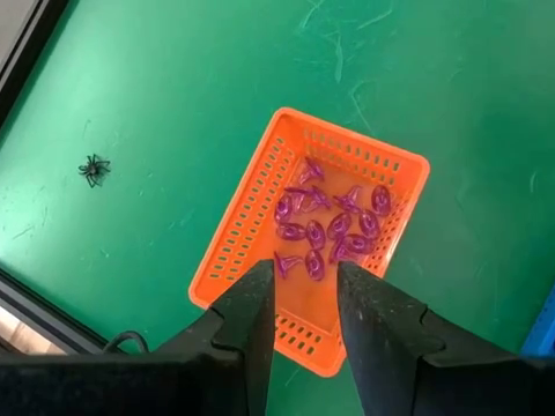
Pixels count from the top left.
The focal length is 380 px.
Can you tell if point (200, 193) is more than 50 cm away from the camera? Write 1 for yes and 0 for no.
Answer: 0
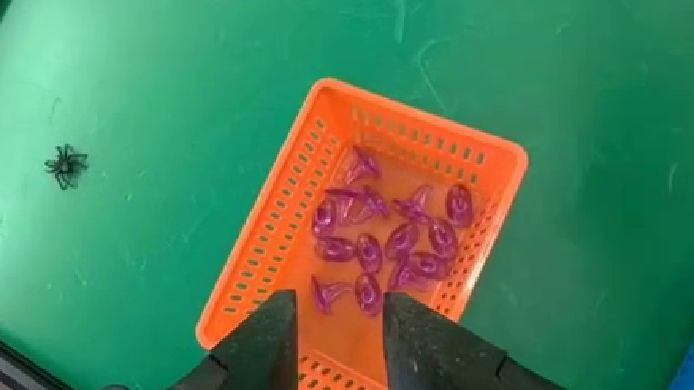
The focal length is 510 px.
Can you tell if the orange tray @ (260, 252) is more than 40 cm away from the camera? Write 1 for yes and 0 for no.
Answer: 0
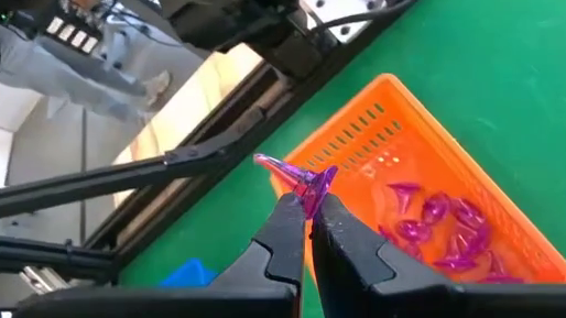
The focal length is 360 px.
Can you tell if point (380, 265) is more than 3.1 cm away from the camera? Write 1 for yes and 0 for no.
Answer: 1
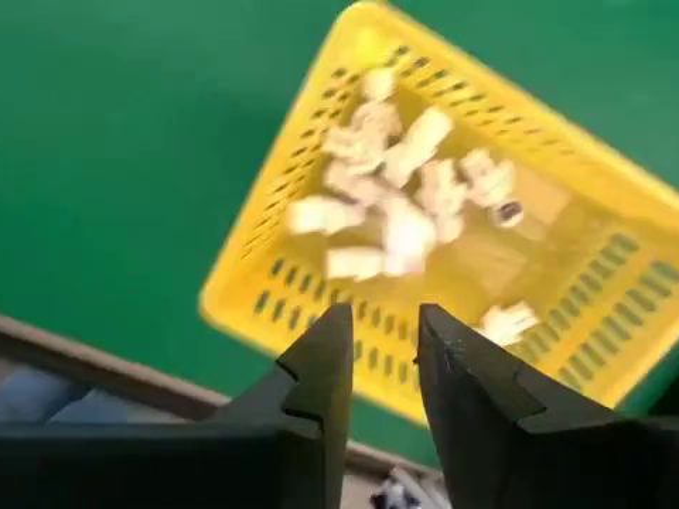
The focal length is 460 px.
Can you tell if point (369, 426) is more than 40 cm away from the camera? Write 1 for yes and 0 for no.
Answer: 0
